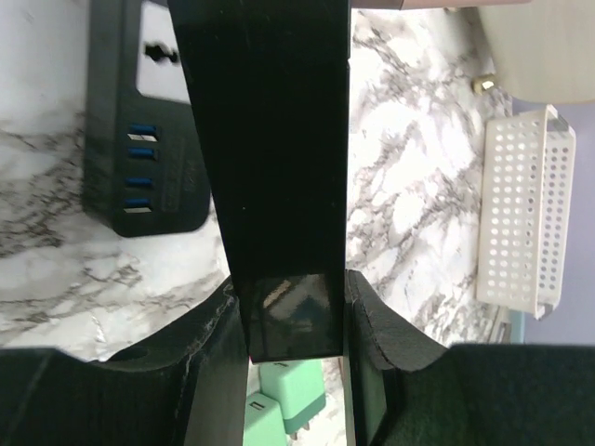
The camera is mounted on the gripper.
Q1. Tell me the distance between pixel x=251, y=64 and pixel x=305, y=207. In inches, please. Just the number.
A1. 1.4

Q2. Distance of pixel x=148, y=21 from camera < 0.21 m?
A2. yes

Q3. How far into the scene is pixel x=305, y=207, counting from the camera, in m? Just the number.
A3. 0.097

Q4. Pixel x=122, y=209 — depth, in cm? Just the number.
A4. 16.7

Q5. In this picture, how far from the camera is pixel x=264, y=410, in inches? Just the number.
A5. 10.0

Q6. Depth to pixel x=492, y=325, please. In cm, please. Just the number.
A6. 65.7

